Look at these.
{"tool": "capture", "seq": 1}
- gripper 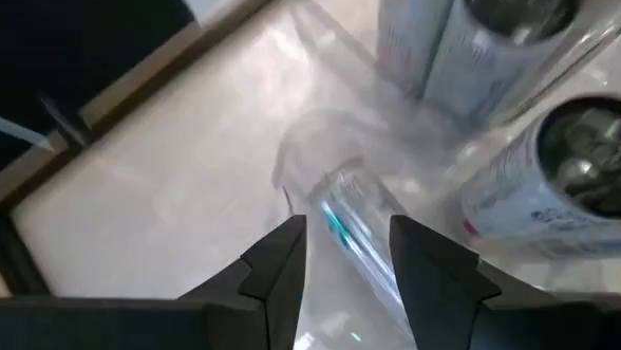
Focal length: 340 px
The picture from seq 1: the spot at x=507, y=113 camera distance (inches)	9.2
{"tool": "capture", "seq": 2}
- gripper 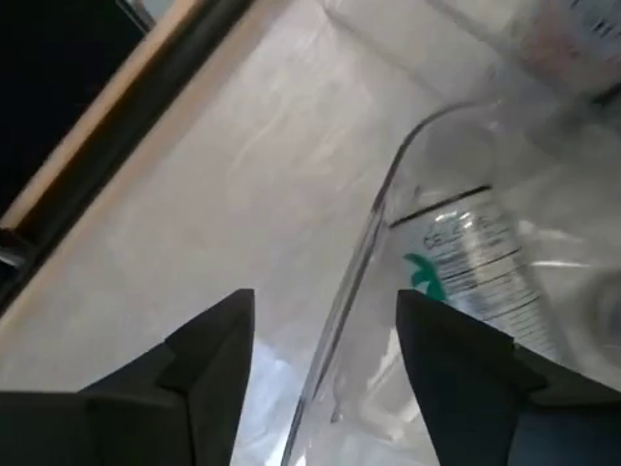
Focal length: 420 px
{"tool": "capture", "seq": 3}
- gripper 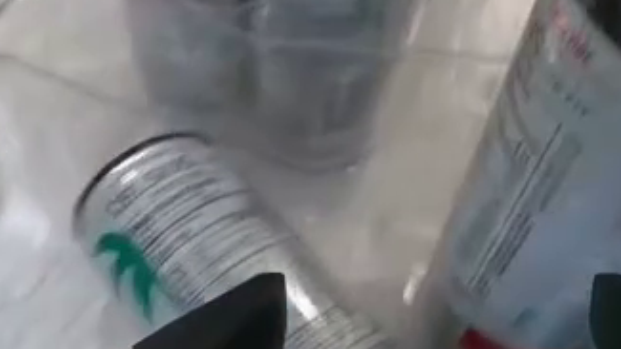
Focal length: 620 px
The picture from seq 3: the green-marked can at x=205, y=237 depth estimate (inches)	7.4
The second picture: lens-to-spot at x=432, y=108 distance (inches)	9.6
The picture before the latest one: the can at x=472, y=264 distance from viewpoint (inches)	7.5
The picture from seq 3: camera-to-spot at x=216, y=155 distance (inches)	8.2
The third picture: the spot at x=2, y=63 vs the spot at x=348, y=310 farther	spot at x=2, y=63
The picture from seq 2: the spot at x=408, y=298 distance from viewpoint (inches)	4.0
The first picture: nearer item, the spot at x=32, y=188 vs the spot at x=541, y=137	spot at x=541, y=137
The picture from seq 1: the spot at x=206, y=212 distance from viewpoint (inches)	12.6
